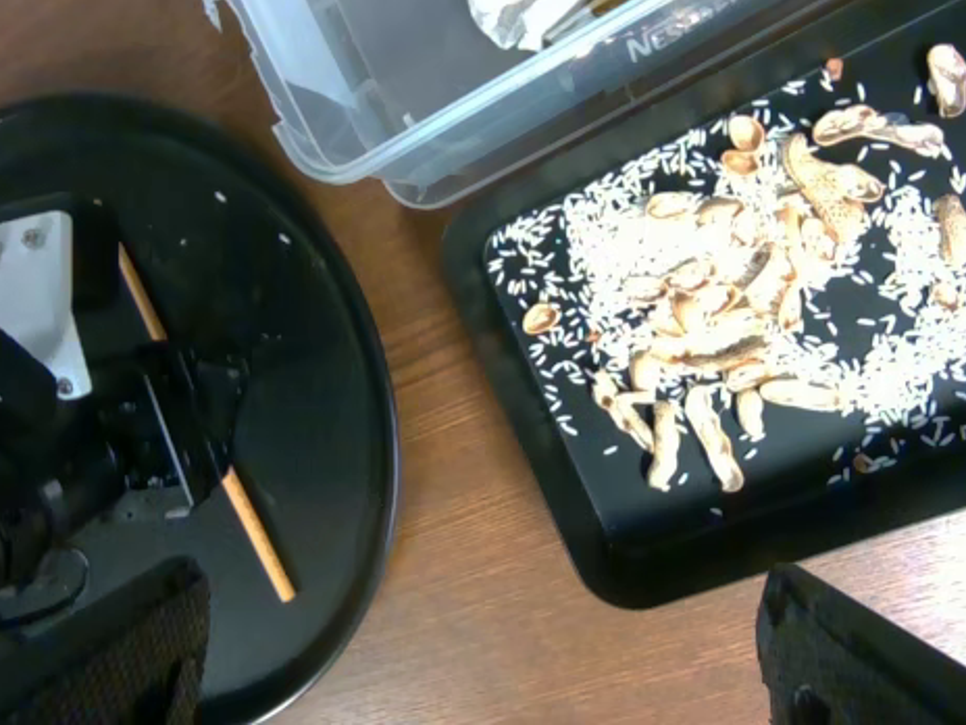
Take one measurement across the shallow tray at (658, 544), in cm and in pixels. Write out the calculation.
Actual size ≈ 19.9 cm
Opposite edges: (725, 70), (926, 517)
Size in pixels = √((926 - 725)² + (517 - 70)²) = 490 px
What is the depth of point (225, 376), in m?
0.327
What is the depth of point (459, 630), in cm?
34.8
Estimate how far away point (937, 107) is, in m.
0.269
